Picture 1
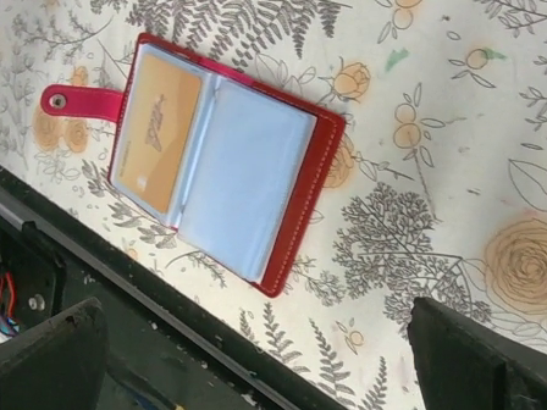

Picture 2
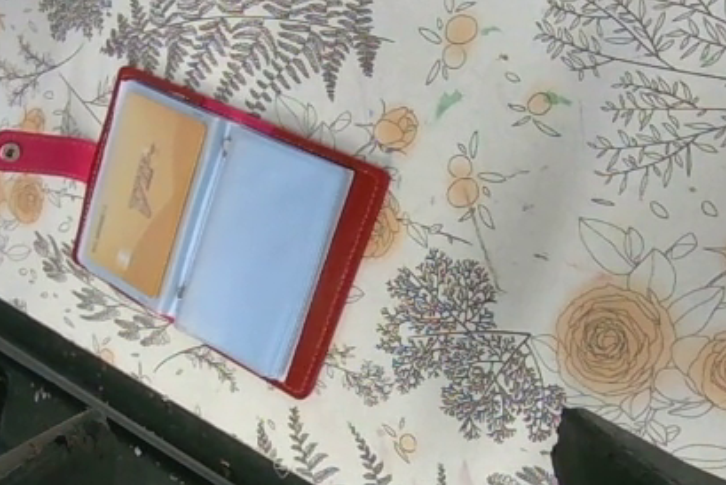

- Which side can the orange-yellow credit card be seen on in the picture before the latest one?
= left
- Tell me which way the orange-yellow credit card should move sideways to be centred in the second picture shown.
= right
